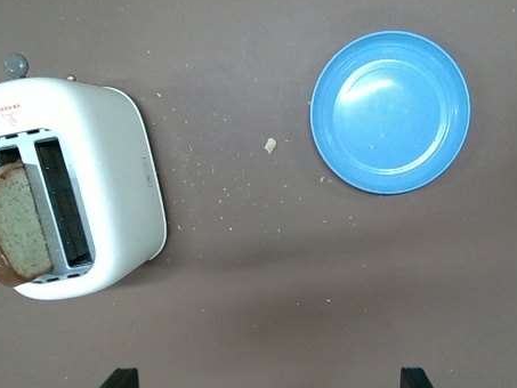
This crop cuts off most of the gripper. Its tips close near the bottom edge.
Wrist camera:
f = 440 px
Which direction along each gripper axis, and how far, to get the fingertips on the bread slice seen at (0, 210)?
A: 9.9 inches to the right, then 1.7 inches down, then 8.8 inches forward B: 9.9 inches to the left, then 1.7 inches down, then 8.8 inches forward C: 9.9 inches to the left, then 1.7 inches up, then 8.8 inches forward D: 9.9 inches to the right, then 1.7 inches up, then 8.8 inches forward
C: 9.9 inches to the left, then 1.7 inches up, then 8.8 inches forward
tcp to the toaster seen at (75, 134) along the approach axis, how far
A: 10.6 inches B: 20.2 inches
A: 10.6 inches
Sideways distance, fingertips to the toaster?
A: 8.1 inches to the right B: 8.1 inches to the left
B: 8.1 inches to the left
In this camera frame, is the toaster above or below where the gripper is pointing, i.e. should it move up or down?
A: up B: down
A: up
